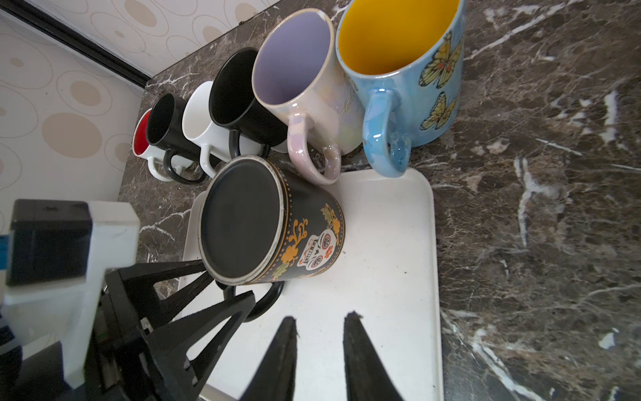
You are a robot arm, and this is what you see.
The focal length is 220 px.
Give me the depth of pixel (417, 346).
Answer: Maybe 20.0 centimetres.
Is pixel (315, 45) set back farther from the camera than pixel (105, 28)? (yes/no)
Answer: no
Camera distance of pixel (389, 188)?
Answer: Pixel (389, 188) sits about 24.0 centimetres away.
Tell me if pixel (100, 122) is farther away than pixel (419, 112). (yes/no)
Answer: yes
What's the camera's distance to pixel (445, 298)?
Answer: Roughly 20.0 centimetres.
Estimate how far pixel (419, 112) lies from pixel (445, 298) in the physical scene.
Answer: Somewhere around 15.3 centimetres.
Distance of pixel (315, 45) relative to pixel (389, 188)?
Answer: It's about 15.5 centimetres.
